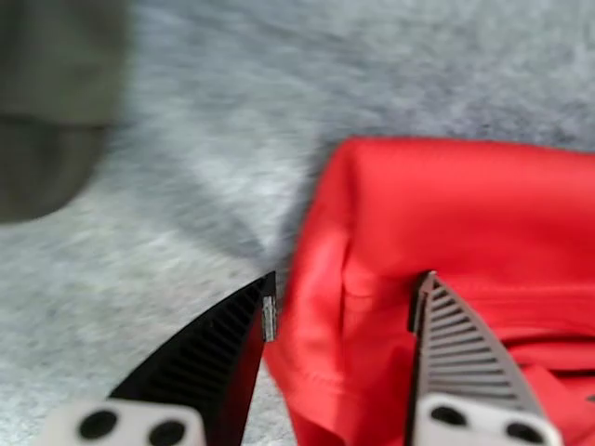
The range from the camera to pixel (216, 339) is 4 inches.
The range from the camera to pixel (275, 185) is 4 inches.
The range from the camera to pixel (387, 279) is 5 inches.
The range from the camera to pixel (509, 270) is 5 inches.
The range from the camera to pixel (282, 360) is 5 inches.
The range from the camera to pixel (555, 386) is 5 inches.
